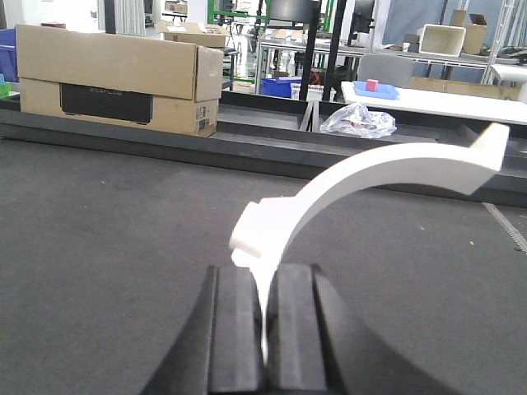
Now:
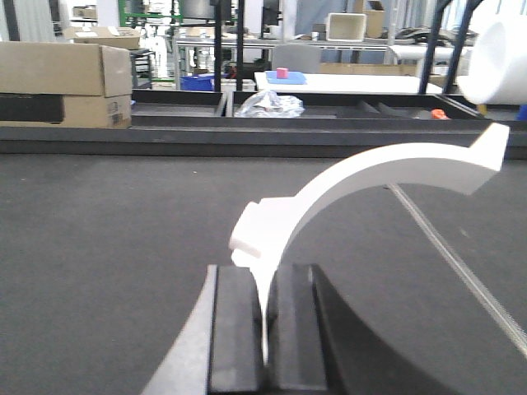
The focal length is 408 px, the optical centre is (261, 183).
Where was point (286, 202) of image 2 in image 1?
moved
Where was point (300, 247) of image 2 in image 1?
[412, 318]
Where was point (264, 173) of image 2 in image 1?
[360, 206]
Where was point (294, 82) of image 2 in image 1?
[384, 96]
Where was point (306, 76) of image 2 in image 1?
[399, 90]
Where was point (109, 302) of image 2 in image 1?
hidden
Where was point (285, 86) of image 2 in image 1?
[374, 100]
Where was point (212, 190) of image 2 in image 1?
hidden
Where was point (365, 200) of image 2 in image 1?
[489, 261]
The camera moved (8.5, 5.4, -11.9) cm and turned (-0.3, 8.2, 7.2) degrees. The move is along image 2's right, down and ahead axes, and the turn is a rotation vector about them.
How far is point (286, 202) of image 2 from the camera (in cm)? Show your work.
In image 1: it moved, so can't triangulate
Depth ≈ 17.9 cm
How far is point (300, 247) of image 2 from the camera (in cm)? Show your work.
In image 1: (412, 318)
Lens distortion: small
With the camera's turn undone = (412, 318) rotated by (0.3, -8.2, -7.2) degrees = (363, 294)
Shift in x = 363 - 300 = 63 px
Pixels from centre = 363 - 261 = 102 px
Depth = (focal length * move right - pixels from centre * move ahead) / shift = (408 * 8.5 - 102 * (-11.9)) / 63 = (3468 - (-1213.8)) / 63 = 4681.8 / 63 = 74.3 cm
